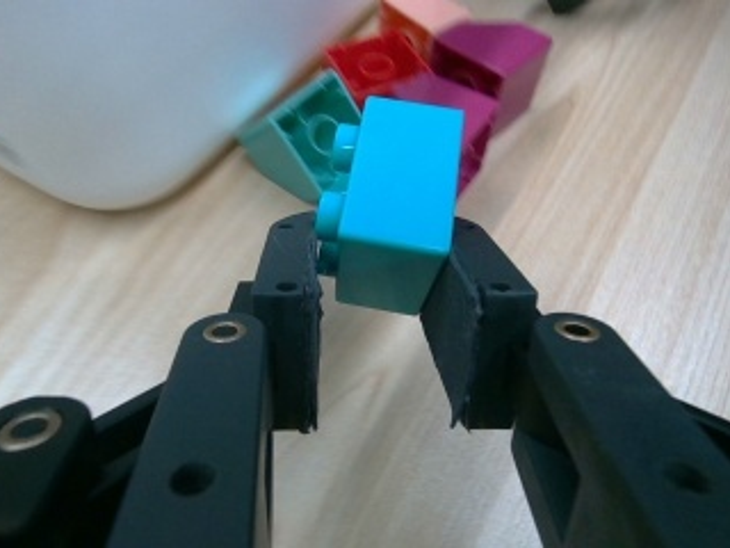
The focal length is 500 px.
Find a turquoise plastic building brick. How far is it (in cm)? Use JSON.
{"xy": [384, 220], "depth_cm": 8.5}
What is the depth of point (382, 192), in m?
0.086
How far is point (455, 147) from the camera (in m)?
0.089
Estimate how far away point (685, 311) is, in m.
0.150
